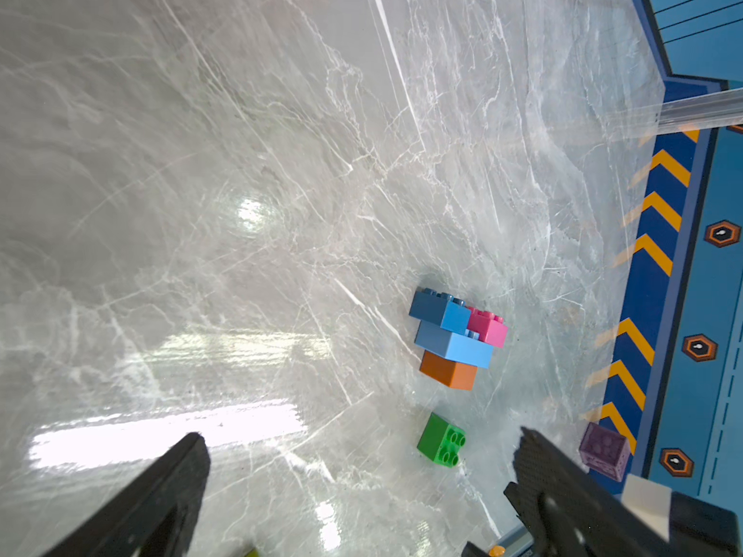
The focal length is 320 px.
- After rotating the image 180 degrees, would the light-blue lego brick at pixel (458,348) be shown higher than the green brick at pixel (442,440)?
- No.
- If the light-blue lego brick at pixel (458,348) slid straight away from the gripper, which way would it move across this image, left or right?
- Right.
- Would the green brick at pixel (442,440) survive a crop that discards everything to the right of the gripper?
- No.
